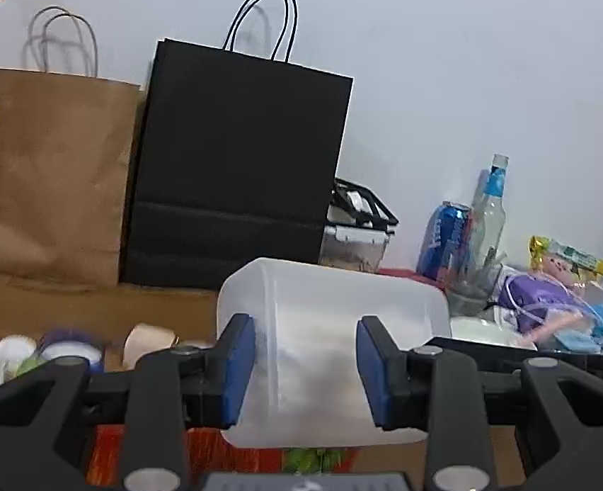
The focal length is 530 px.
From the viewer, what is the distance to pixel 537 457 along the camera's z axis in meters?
0.078

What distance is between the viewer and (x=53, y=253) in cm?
63.2

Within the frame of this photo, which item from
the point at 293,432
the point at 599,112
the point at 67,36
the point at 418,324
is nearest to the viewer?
the point at 293,432

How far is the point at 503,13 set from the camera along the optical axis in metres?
0.823

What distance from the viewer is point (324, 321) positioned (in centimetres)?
16.6

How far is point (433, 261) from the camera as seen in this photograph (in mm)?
887

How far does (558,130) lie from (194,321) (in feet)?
2.599

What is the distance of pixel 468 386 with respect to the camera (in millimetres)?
89

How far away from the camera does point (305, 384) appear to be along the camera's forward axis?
0.153 metres

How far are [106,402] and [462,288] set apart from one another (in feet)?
2.522

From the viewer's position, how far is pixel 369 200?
79.1 centimetres

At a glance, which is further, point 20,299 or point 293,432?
point 20,299

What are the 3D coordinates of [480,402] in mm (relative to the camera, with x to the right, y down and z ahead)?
(30, 27, 83)

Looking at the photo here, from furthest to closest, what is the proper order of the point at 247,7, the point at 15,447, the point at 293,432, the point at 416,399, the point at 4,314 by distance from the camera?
1. the point at 247,7
2. the point at 4,314
3. the point at 293,432
4. the point at 416,399
5. the point at 15,447

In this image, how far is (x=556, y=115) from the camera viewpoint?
3.046 feet

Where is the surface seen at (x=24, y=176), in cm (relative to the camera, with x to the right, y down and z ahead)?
(-35.8, -8.2, 61.3)

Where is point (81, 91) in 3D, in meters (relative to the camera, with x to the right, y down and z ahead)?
(-0.281, -0.191, 0.612)

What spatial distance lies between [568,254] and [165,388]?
3.343ft

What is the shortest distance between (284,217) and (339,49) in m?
0.278

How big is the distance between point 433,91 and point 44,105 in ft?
1.963

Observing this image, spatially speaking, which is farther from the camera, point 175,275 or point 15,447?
point 175,275

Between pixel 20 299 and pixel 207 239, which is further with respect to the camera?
pixel 207 239

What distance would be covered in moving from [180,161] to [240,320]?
517mm
